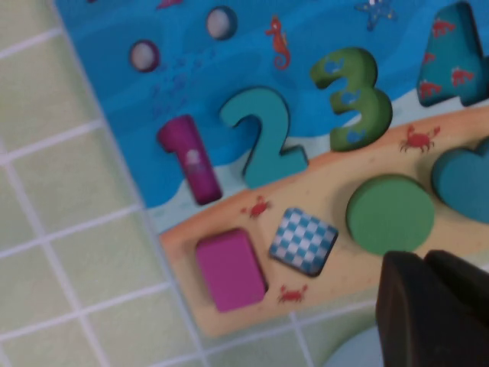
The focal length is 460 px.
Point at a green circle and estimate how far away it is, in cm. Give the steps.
Location: (389, 214)
Endpoints: (346, 220), (434, 208)
Apparent span = √((434 - 346)² + (220 - 208)²) = 89 px
Physical span ≈ 3.5 cm
Distance = focal length · physical span / apparent span = 460 · 3.5 / 89 = 18.1 cm
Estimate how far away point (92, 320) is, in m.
0.226
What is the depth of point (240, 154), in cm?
19.5
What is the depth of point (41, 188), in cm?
21.2
